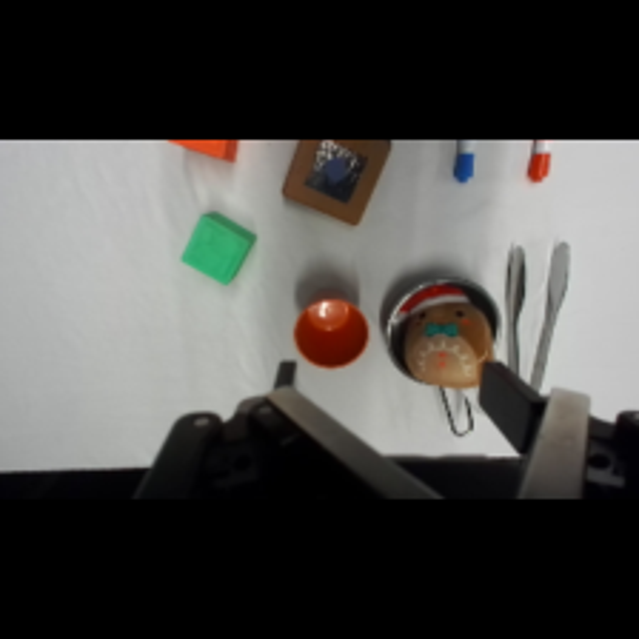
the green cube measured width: 5.6 centimetres
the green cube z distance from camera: 37.0 centimetres
